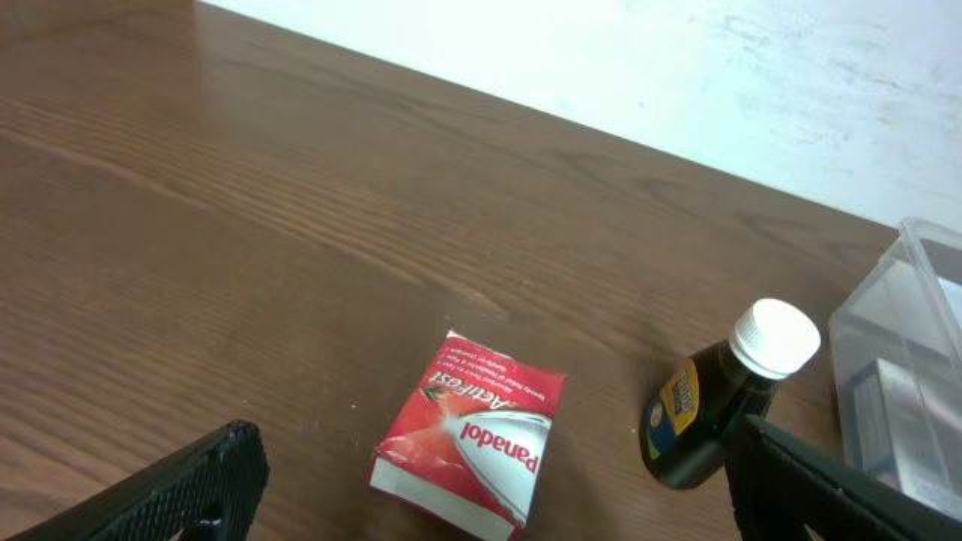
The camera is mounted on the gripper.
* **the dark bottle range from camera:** 8.7 inches
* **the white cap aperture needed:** 1.2 inches
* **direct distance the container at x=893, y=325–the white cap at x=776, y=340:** 7.0 inches
